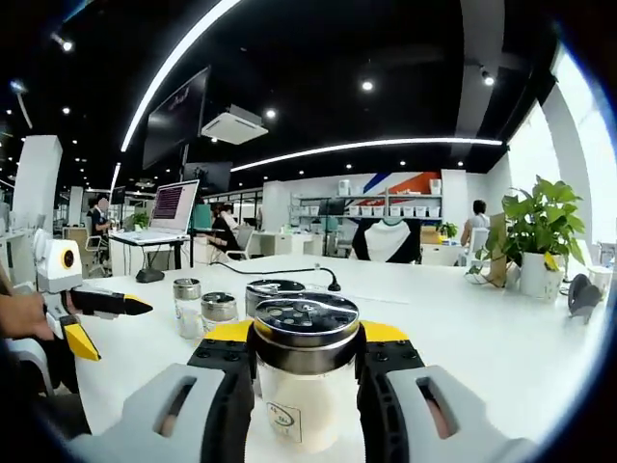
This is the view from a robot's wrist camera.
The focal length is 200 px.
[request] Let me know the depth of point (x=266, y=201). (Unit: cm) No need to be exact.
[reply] Estimated at 565 cm.
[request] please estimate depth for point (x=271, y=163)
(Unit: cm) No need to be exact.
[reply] Its depth is about 532 cm.
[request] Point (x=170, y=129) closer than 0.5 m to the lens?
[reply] no
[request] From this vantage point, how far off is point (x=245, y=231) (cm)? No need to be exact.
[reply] I'd estimate 263 cm.
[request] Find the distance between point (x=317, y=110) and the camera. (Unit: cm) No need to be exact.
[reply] Maybe 302 cm.
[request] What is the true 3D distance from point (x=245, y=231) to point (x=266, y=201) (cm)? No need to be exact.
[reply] Somewhere around 316 cm.
